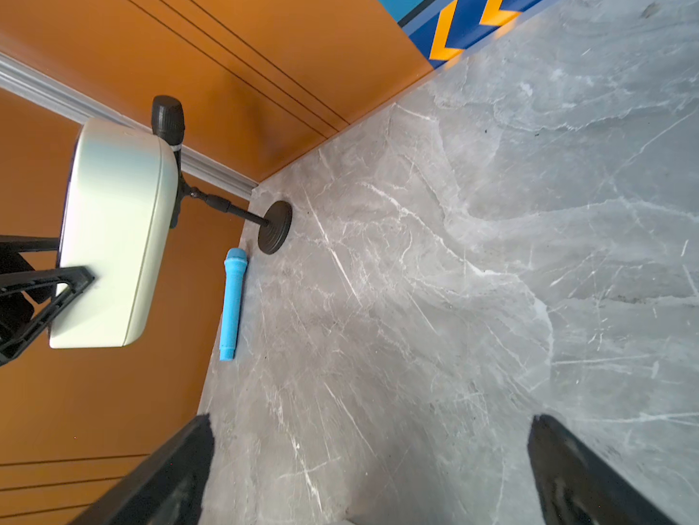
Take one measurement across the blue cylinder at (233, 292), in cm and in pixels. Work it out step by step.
Physical span ≈ 23.0 cm
Edges: (229, 359), (236, 248)
Span in the image = √((236 − 229)² + (359 − 248)²) = 111 px
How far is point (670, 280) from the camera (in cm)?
23.5
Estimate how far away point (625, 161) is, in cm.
27.9
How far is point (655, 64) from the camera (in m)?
0.285
